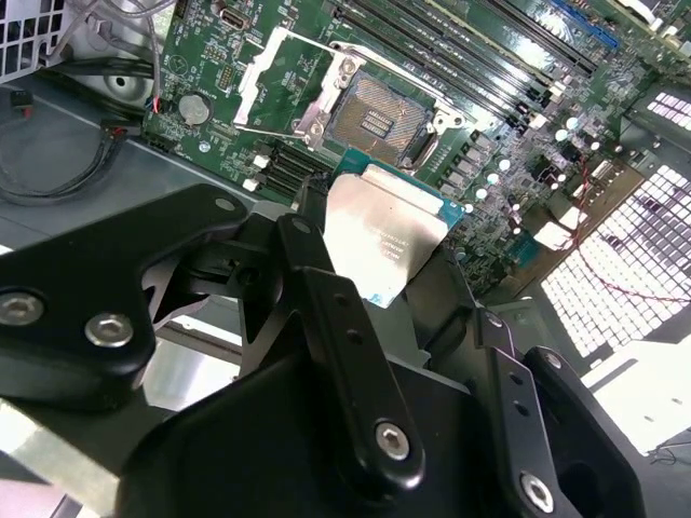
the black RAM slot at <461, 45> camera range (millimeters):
262
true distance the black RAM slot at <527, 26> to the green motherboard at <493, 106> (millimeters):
49
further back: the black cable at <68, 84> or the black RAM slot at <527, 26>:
black cable
